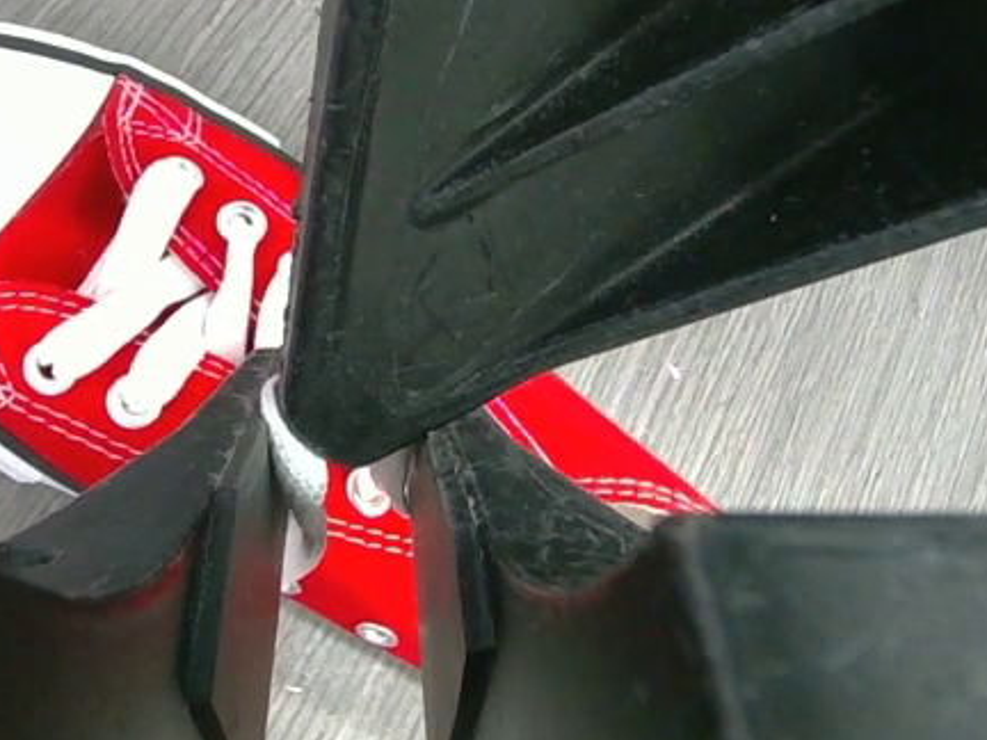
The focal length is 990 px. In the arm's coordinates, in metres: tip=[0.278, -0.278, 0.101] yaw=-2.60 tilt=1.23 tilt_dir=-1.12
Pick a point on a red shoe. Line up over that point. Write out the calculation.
Red shoe: at (37, 218)
Going straight down, the gripper lands at: (341, 377)
Offset right in the image ≈ -0.050 m
Offset up in the image ≈ 0.038 m
Image right, in the arm's axes = (cos(yaw), sin(yaw)) = (cos(-2.60), sin(-2.60)) = (-0.857, -0.516)
Image up, in the arm's axes = (-sin(yaw), cos(yaw)) = (0.516, -0.857)
Move = offset right · image right + offset up · image up = -0.050 · (-0.857, -0.516) + 0.038 · (0.516, -0.857) = (0.062, -0.007) m
New position = tip + move = (0.278, -0.278) + (0.062, -0.007) = (0.340, -0.285) m
Distance to move = √(0.062² + (-0.007)²) = 0.062 m
Already lined up (within 0.02 m)? 0.062 ≥ 0.02, so no
